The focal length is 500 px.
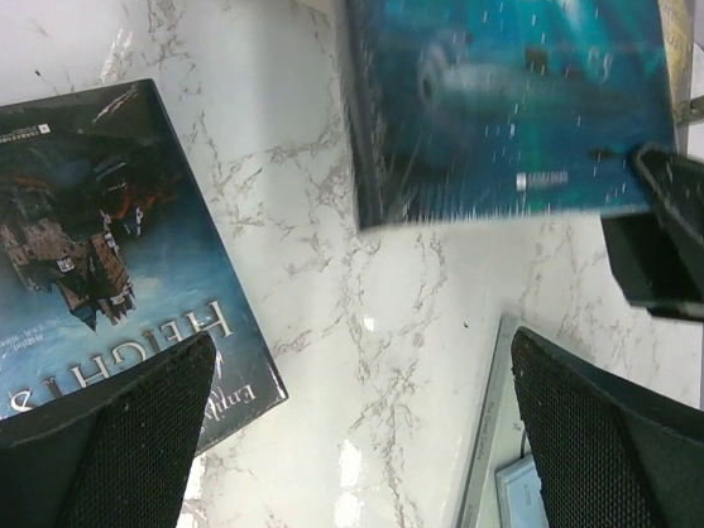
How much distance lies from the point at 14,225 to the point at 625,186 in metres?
0.292

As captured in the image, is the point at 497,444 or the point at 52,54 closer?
the point at 52,54

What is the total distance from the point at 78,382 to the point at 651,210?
29.6 centimetres

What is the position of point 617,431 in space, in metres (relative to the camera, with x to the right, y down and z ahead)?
(0.046, 0.029, 0.084)

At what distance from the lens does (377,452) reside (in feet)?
1.296

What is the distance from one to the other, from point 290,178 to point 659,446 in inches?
12.59

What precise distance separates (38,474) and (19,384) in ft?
0.711

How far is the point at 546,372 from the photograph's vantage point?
11.7 cm

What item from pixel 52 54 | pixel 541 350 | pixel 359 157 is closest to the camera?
pixel 541 350

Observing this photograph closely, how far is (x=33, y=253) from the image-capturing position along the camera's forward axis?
0.835 feet

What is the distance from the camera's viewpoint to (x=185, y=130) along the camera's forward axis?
32.4cm

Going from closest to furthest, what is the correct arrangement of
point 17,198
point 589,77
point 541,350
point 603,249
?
point 541,350
point 589,77
point 17,198
point 603,249

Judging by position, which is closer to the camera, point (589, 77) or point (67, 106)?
point (589, 77)

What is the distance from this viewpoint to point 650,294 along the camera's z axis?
250mm

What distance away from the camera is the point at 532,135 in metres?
0.206

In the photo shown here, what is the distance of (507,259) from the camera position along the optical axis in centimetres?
49.6

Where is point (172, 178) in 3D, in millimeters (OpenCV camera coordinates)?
(-106, -50, 296)

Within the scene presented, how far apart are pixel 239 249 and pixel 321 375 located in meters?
0.112

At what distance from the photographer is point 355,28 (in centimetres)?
19.5

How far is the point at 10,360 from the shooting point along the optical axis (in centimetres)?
24.7

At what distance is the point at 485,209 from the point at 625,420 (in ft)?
0.414

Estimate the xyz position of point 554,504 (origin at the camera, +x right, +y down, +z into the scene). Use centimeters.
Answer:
(4.8, 5.7, 11.3)

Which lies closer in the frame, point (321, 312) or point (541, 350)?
point (541, 350)
